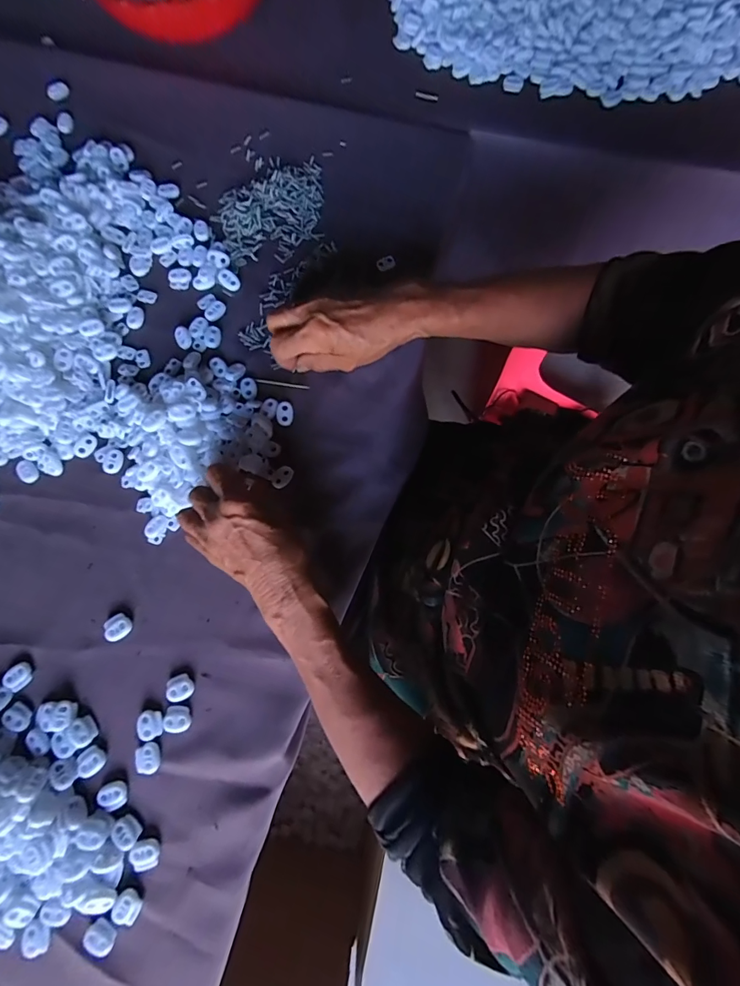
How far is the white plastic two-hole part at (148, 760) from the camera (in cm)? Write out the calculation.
Edges: (148, 742), (148, 775)
True size ≈ 2.7 cm
Size in the image = 775 − 742 = 33 px
Focal length ≈ 420 px
Distance from the camera = focal length × true size / size in the image = 420 × 2.7 / 33 = 34.4 cm
